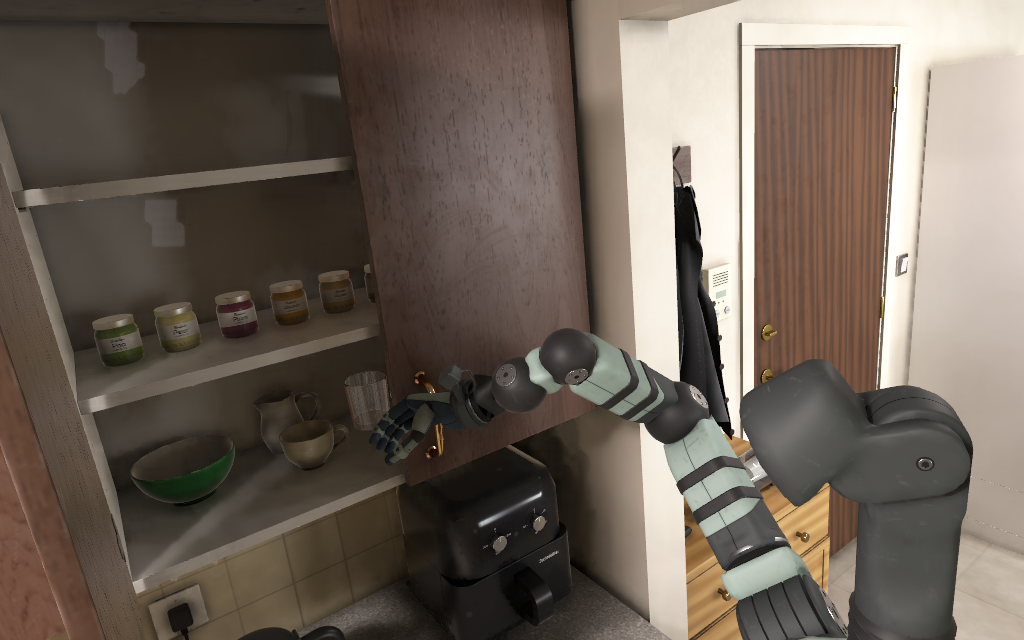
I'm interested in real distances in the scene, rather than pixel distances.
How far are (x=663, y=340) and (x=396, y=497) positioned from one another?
0.687 m

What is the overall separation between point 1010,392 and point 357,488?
2670 mm

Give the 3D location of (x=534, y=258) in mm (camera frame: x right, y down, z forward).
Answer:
(38, -104, 1064)

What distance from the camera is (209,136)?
1.038 meters

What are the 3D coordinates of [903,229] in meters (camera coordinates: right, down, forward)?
(1.588, -0.367, 2.553)

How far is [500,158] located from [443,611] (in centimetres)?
85.9

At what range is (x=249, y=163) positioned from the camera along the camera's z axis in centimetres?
108.0

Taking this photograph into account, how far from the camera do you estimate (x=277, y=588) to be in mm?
1269

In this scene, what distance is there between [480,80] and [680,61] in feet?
3.073

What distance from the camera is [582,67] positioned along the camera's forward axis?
1.044m

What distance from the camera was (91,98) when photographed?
3.085ft

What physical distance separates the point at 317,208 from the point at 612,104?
55.8cm

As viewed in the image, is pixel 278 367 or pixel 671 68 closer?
pixel 278 367

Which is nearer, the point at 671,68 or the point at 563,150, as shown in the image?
the point at 563,150

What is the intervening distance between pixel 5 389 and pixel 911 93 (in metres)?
2.883

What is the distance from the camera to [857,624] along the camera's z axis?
45.9cm

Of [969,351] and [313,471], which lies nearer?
[313,471]

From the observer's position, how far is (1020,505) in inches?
100.28

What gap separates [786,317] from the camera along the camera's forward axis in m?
2.173

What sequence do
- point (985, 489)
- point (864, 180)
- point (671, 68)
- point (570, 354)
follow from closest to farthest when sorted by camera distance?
point (570, 354) → point (671, 68) → point (864, 180) → point (985, 489)

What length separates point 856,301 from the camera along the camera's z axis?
2434 millimetres

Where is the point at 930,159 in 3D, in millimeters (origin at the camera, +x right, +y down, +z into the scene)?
(1673, -642, 2516)

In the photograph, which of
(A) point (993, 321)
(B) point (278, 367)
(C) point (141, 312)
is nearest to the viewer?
(C) point (141, 312)
